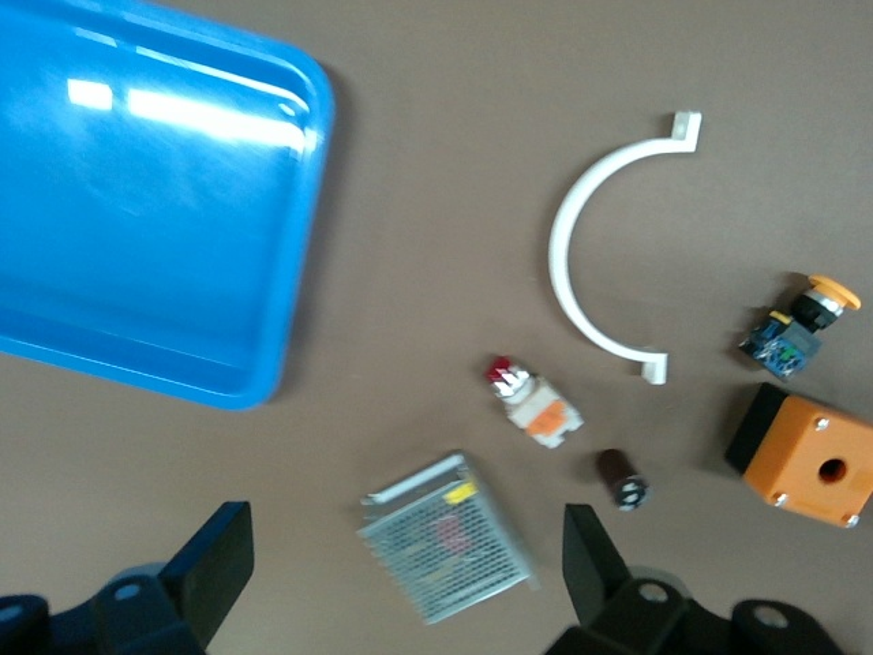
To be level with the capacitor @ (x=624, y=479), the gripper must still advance 234 mm.
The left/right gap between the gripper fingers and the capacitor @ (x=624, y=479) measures 150 mm to the right.
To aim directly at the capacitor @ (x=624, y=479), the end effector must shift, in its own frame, down.
